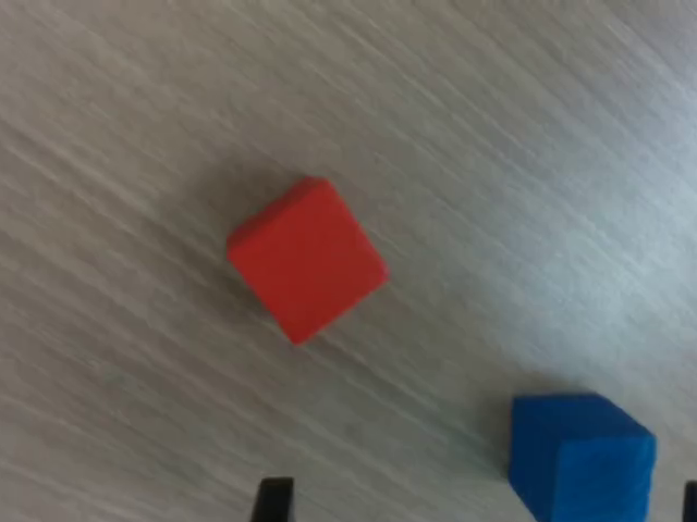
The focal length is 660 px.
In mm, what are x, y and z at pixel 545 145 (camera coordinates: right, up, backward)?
(49, 29, -166)

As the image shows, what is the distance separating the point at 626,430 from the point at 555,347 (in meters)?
0.027

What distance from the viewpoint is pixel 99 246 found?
15.3 cm

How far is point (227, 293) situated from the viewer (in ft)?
0.524

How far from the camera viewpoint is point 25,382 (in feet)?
0.512

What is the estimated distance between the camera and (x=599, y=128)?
0.550ft

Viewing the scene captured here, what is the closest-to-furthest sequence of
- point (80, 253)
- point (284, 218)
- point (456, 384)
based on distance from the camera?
point (284, 218) < point (80, 253) < point (456, 384)

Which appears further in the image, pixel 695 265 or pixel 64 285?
pixel 695 265

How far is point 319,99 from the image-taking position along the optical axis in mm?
154

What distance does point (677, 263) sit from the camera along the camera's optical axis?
17.9 cm

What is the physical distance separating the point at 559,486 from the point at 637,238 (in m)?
0.067

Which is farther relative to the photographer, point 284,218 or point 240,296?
point 240,296

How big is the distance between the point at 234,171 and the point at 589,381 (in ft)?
0.360

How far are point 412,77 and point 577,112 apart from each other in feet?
0.141

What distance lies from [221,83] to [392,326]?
0.072m

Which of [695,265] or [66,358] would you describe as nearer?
[66,358]

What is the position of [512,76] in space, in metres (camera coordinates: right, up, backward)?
(0.040, 0.045, -0.161)

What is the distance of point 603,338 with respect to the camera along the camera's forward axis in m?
0.180

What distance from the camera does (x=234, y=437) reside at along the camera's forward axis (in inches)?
6.60

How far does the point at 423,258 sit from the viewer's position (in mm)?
167

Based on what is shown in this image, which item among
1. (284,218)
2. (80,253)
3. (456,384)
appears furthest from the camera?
(456,384)

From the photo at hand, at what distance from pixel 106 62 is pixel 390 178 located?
6.8 centimetres

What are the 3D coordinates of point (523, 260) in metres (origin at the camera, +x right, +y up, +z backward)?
(0.045, 0.001, -0.171)
